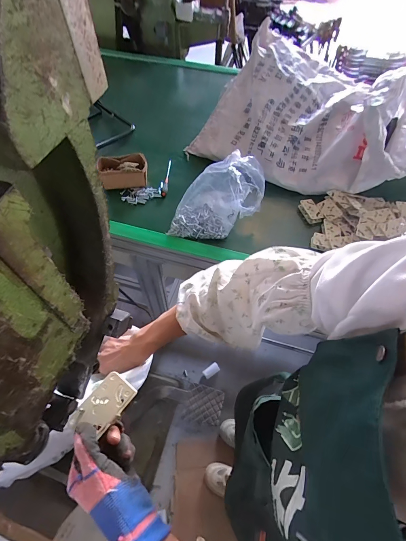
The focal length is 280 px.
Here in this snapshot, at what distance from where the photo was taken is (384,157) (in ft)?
2.511

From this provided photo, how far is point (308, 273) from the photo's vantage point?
0.303 metres

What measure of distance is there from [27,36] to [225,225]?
66.5cm

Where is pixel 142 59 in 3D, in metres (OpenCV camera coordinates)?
(-0.315, -1.100, 1.472)

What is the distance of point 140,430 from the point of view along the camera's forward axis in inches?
43.74

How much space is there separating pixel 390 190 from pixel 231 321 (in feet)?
3.548

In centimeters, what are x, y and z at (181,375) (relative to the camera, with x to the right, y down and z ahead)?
(-10.2, 50.5, 135.3)

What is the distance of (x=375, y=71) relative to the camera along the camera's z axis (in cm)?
187.2

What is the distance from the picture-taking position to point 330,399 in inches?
9.14

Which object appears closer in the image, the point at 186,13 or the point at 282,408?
the point at 282,408

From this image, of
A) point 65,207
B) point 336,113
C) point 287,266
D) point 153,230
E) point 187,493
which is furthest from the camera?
point 187,493

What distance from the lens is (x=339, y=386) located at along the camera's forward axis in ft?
0.757

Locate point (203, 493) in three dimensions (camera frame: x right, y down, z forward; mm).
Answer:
(1, 876, 1106)

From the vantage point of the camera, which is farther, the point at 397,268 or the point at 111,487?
the point at 111,487

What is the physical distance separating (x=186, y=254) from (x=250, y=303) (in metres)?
0.411

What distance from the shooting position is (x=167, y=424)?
45.79 inches

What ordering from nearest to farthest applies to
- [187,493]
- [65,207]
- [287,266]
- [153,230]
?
[65,207]
[287,266]
[153,230]
[187,493]

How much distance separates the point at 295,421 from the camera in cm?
32.7

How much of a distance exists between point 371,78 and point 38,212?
237.3cm

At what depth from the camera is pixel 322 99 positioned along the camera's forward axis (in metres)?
0.946

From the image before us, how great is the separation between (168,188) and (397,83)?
0.712 meters

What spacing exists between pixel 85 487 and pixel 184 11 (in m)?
2.087
